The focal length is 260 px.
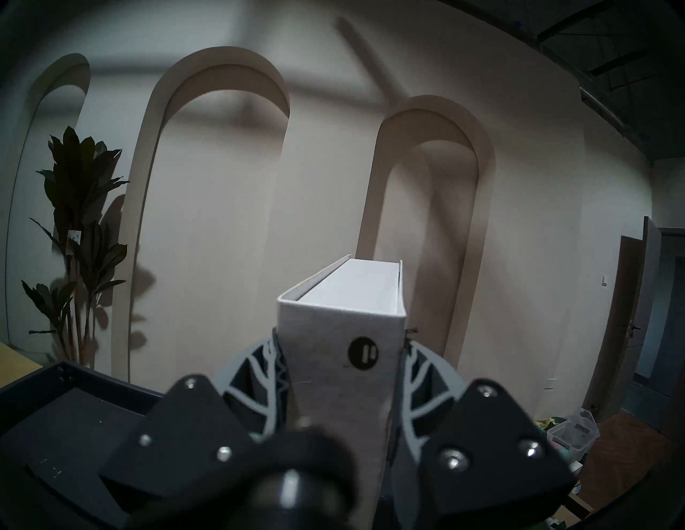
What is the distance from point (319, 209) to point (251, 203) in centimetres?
44.0

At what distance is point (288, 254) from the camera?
138.8 cm

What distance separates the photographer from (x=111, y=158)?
1061 mm

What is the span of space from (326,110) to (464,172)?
1.006 metres

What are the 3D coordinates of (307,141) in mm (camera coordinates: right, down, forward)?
(-169, -670, 1355)

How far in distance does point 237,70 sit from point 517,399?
114.39 inches

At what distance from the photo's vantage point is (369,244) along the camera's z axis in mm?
1644

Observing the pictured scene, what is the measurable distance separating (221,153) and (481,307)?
6.053ft

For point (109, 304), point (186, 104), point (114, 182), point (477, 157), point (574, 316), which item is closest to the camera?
point (114, 182)

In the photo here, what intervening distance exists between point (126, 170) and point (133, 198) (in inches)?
6.45

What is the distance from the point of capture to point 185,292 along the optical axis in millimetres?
1511

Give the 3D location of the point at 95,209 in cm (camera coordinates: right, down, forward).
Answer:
(-131.7, -31.0, 119.4)

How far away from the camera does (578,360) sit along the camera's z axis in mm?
2019

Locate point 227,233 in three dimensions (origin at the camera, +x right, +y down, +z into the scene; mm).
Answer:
(-665, -195, 1516)

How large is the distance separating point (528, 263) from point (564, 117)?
1195 mm

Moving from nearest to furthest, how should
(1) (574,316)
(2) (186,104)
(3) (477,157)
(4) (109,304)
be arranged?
(4) (109,304) → (2) (186,104) → (3) (477,157) → (1) (574,316)

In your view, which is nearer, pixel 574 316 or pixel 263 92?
pixel 263 92

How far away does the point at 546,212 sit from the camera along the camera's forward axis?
5.234 feet

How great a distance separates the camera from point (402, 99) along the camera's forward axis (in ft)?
4.622

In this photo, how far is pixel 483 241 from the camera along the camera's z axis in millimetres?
1549

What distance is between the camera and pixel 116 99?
1171 millimetres

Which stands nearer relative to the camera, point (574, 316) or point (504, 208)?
point (504, 208)

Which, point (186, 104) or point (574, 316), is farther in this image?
point (574, 316)
